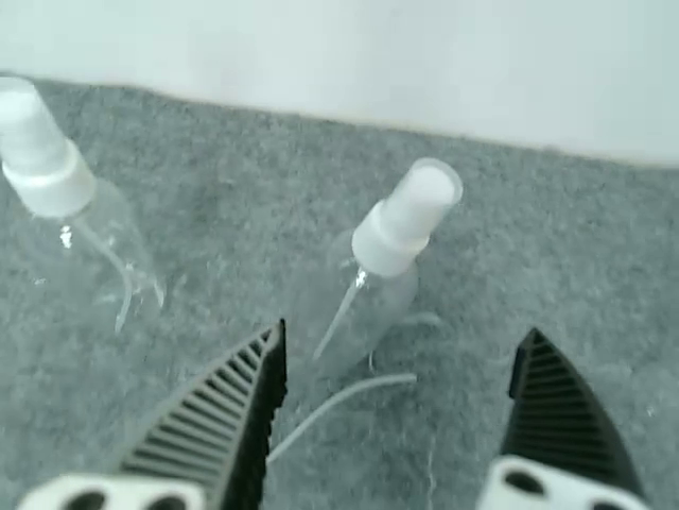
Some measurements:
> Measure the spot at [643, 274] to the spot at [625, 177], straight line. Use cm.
6.6
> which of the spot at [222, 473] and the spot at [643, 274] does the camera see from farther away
spot at [643, 274]
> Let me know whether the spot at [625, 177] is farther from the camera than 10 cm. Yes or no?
Yes
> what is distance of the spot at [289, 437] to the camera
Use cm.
22.9
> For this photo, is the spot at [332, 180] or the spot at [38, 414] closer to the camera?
spot at [38, 414]
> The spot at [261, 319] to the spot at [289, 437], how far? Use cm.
6.4
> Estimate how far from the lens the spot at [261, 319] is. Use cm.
26.3
